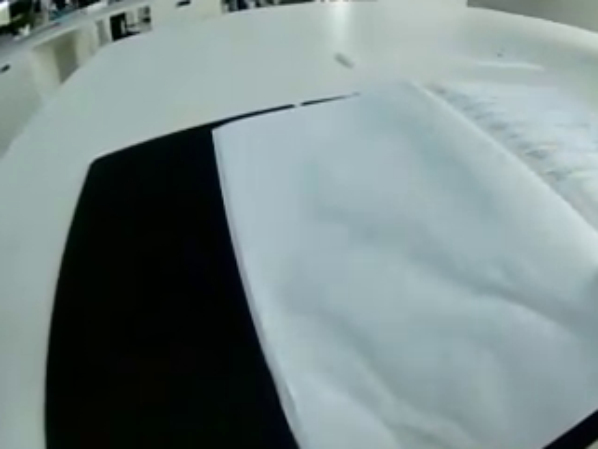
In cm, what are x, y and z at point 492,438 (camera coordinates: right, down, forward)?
(6.3, 7.3, 10.7)

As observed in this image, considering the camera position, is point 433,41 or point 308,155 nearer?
point 308,155

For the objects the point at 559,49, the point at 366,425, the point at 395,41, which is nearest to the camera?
the point at 366,425

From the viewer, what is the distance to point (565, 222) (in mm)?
183

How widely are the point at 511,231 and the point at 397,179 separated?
75 mm

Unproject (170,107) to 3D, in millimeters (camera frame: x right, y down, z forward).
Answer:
(-136, -120, 376)

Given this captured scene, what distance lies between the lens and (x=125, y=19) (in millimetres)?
3238

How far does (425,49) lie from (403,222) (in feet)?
1.309

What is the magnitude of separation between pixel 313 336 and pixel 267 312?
0.024m

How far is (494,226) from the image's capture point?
18.7 centimetres

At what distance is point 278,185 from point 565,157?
0.674ft

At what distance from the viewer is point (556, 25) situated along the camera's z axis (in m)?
0.936

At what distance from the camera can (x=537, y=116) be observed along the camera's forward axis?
29.7 centimetres

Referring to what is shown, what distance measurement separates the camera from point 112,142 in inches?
13.10

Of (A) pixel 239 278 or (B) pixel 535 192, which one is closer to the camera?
(A) pixel 239 278

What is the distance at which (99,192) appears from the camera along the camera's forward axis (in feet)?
0.871

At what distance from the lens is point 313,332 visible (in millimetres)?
154

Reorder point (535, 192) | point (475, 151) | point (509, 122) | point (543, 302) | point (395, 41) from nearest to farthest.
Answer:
point (543, 302) < point (535, 192) < point (475, 151) < point (509, 122) < point (395, 41)

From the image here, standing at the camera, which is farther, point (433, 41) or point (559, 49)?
point (559, 49)

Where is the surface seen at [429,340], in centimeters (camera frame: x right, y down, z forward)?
(5.0, 4.5, 14.3)

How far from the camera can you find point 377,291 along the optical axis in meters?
0.165

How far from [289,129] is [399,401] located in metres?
0.222

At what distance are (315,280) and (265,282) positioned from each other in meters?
0.023
